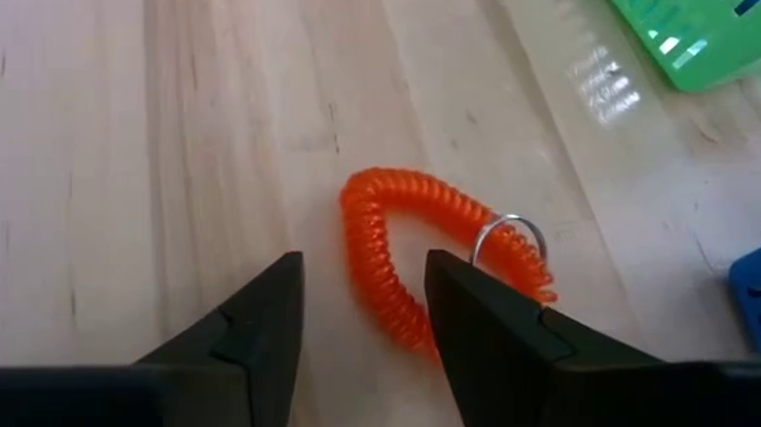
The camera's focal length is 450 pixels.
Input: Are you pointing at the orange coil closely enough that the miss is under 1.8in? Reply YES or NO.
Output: YES.
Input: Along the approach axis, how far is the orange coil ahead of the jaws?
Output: About 0.4in along the axis.
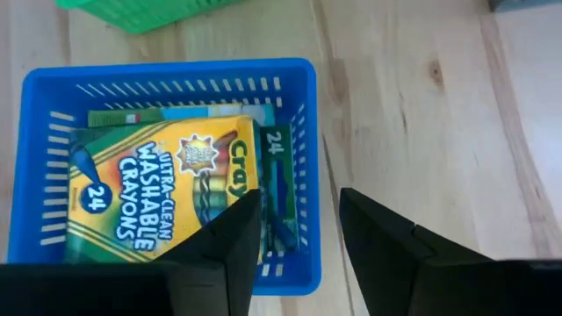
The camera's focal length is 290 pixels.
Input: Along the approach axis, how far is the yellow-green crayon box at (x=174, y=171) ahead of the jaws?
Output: About 1.7in along the axis.
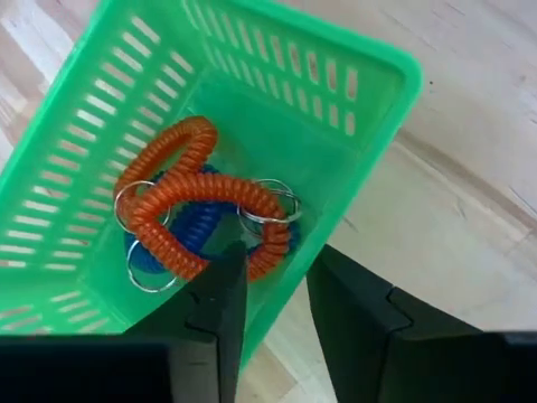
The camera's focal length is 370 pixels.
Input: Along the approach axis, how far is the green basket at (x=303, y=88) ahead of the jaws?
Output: About 1.9in along the axis.
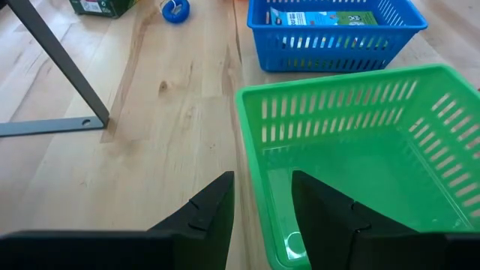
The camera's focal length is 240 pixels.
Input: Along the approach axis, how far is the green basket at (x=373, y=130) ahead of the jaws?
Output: About 3.7in along the axis.
